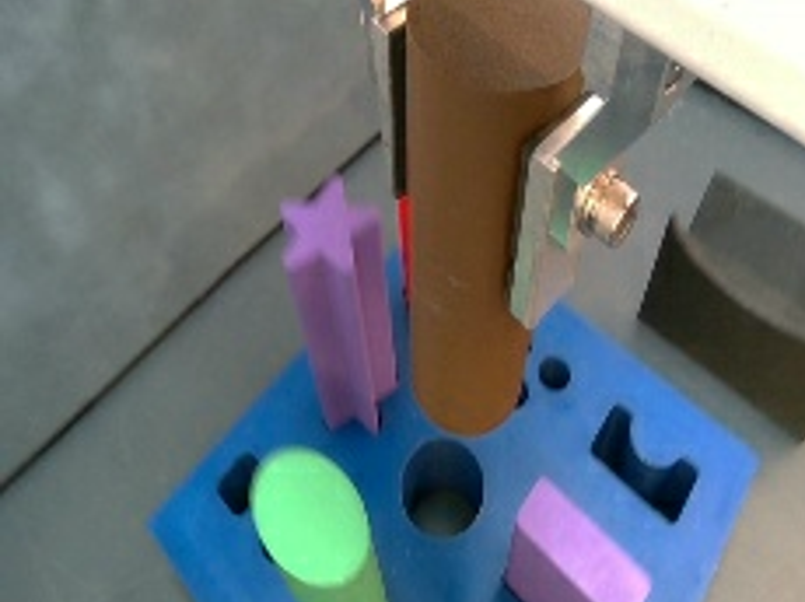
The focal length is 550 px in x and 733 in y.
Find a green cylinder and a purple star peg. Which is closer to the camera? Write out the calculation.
Green cylinder: at (323, 558), depth ~ 16.6 cm
Purple star peg: at (334, 299), depth ~ 23.9 cm
Depths: 16.6 < 23.9
Closer: green cylinder
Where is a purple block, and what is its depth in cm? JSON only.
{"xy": [579, 572], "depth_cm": 21.3}
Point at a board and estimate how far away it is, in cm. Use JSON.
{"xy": [211, 523], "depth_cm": 27.8}
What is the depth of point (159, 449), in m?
0.354
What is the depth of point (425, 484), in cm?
32.4
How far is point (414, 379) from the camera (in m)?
0.201
